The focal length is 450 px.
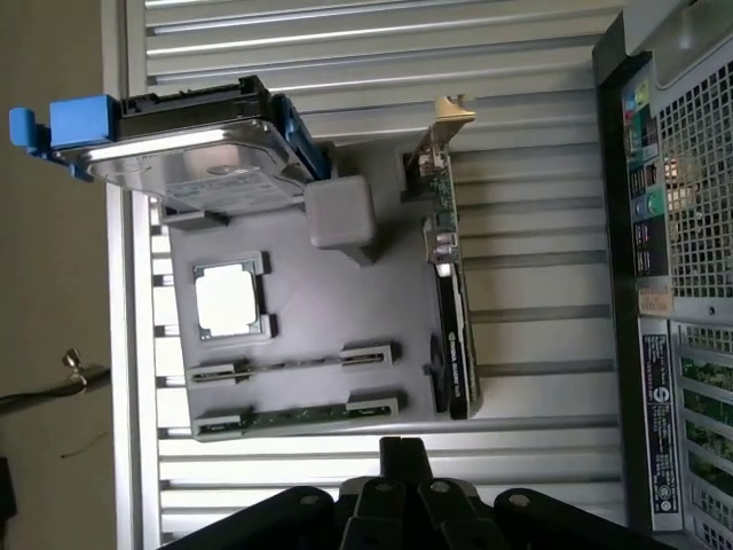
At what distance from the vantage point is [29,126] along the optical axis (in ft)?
0.614

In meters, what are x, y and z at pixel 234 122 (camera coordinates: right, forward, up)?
(-0.056, 0.191, 0.067)

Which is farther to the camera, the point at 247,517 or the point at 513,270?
the point at 513,270

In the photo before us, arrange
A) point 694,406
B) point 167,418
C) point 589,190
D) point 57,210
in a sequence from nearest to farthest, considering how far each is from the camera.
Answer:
point 694,406 < point 589,190 < point 167,418 < point 57,210

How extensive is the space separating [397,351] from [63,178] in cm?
135.9

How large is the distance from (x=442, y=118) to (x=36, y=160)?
1502mm

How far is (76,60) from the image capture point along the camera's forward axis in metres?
1.292

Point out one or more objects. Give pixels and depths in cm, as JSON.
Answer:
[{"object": "hard drive", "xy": [195, 149], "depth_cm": 20.1}, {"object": "matte grey tray", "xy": [345, 301], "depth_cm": 33.1}, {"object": "ram", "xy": [299, 417], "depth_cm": 31.7}]

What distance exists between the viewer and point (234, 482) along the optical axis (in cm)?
34.3

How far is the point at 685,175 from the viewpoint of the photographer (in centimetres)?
24.9

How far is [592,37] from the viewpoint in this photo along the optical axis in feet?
1.078

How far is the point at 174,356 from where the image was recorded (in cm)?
34.9

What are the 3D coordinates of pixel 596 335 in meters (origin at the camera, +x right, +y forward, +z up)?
(0.166, 0.322, -0.039)

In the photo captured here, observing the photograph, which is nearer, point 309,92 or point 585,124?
point 585,124

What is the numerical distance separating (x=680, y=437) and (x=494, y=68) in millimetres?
290

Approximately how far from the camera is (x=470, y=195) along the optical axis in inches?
13.21

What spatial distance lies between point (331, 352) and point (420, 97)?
0.203 metres

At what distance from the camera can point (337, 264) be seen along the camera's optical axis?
333mm
